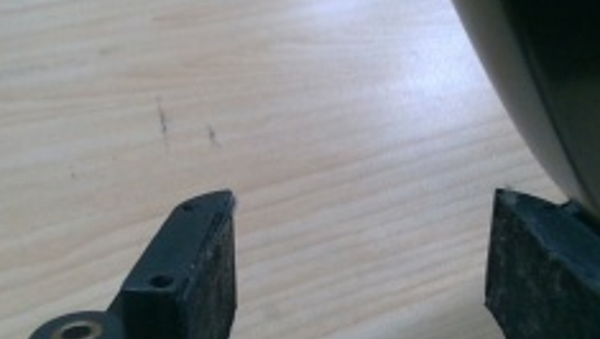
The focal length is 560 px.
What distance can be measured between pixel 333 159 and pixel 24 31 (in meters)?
0.21

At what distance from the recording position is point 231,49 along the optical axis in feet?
1.04

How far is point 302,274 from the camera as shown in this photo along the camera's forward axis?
0.20m

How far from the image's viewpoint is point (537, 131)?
0.12m

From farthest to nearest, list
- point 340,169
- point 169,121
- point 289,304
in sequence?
point 169,121, point 340,169, point 289,304

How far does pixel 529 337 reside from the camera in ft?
0.29

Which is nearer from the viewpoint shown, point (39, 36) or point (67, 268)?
point (67, 268)

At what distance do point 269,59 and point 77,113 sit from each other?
0.10 meters

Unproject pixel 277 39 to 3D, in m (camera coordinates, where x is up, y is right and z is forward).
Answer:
(0.074, -0.013, 0.323)

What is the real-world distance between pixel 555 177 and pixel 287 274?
0.350ft

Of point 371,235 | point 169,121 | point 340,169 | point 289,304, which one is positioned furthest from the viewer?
point 169,121

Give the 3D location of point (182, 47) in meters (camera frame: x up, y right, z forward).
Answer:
(0.069, -0.066, 0.319)

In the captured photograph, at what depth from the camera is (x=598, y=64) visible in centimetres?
10.6

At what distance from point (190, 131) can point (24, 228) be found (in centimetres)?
8.4

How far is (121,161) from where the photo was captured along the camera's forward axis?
25.1cm

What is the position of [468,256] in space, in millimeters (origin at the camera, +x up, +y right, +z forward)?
(-33, 64, 208)

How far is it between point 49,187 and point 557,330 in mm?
218

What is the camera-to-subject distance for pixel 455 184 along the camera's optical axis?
236mm

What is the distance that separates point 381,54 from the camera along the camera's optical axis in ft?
1.01

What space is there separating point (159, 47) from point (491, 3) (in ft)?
0.82

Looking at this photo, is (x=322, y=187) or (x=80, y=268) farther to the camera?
(x=322, y=187)

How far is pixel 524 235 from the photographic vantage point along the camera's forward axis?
90 millimetres

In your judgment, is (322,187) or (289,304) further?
(322,187)
